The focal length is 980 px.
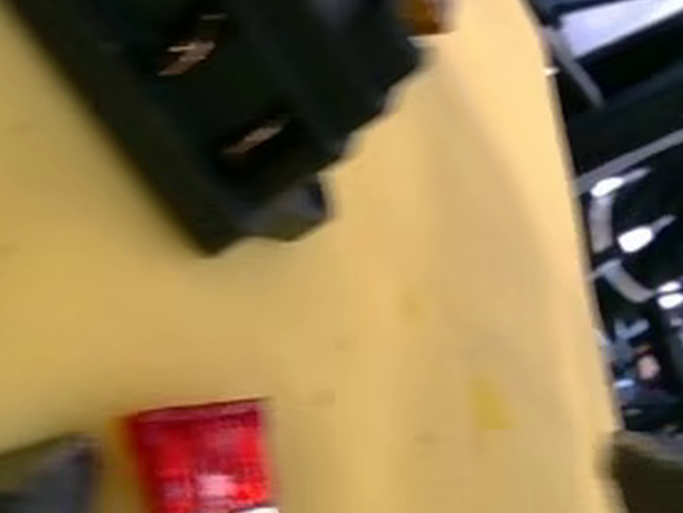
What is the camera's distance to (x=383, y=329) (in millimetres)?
167

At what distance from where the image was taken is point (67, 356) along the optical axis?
3.91 inches

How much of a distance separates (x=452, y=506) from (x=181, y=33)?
88 mm

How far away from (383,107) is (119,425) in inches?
2.00

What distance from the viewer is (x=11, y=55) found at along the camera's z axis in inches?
4.47

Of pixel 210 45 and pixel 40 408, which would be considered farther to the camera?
pixel 210 45

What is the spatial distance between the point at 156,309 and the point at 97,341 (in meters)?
0.013

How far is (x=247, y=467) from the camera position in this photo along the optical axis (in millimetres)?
108

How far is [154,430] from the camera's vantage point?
0.323 ft

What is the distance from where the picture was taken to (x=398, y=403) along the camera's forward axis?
6.25 inches

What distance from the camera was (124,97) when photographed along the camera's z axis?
0.375 ft

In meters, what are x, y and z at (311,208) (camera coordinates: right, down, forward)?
(-0.005, -0.007, 0.141)

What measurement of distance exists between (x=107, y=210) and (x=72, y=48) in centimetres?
1.9

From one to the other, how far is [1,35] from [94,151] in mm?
17

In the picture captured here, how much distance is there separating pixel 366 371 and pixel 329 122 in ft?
0.157

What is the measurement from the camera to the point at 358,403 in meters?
0.148

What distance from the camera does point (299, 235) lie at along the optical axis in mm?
145

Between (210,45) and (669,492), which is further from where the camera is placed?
(210,45)

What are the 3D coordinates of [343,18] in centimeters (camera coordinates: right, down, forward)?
(0.0, -2.8, 12.0)

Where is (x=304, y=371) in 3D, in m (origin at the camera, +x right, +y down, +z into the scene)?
(-0.006, 0.016, 0.139)
